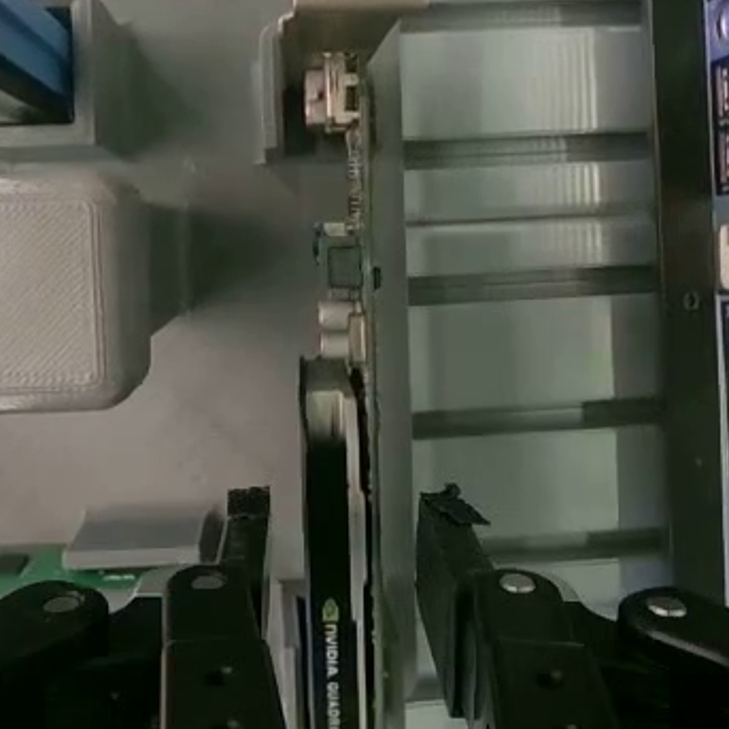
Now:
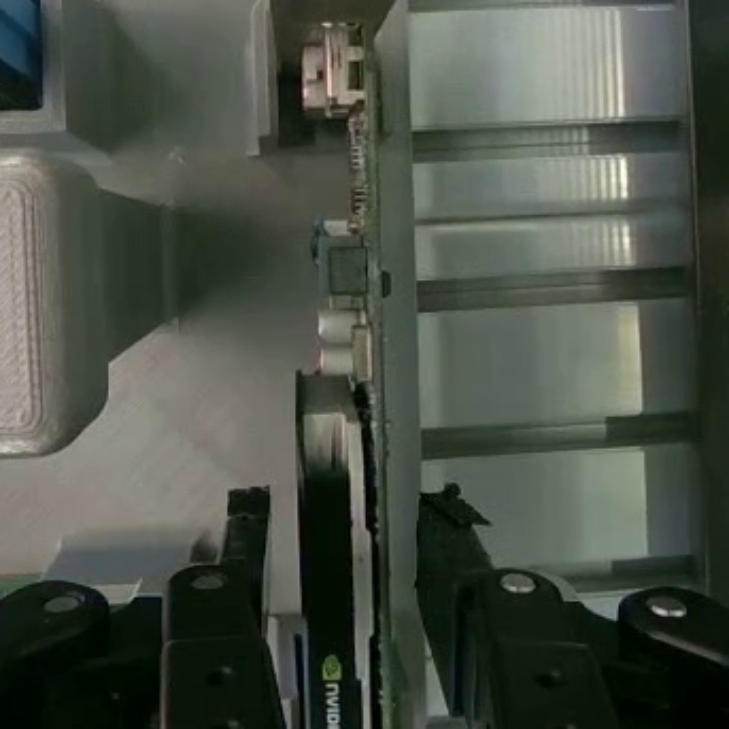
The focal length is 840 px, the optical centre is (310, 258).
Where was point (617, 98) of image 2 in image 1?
[590, 111]
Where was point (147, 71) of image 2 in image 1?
[163, 87]
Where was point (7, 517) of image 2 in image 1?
[36, 491]
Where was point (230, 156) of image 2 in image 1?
[239, 164]
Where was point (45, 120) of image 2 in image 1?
[77, 133]
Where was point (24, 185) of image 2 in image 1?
[92, 199]
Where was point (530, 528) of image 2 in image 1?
[511, 502]
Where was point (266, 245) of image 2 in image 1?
[271, 245]
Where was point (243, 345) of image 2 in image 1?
[250, 335]
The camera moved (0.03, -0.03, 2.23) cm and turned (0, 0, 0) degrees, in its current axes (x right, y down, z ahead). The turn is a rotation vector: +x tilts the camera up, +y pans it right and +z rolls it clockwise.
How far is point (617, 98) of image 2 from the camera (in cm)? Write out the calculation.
In image 1: (590, 111)
Lens distortion: small
With the camera's turn undone = (590, 111) rotated by (0, 0, 0) degrees = (590, 111)
Parallax in x = 590 - 617 = -27 px
Pixels from centre = 590 - 310 = 280 px
Depth = (focal length × move right - pixels from centre × move ahead) / parallax = (840 × 0.03 - 280 × 2.23) / (-27) = (25.2 - 624.4) / (-27) = -599.2 / (-27) = 22.2 cm
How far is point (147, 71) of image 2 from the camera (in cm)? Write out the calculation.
In image 1: (163, 87)
Lens distortion: small
With the camera's turn undone = (163, 87) rotated by (0, 0, 0) degrees = (163, 87)
Parallax in x = 163 - 147 = 16 px
Pixels from centre = 163 - 310 = -147 px
Depth = (focal length × move right - pixels from centre × move ahead) / parallax = (840 × 0.03 - (-147) × 2.23) / 16 = (25.2 - (-327.81)) / 16 = 353.01 / 16 = 22.1 cm
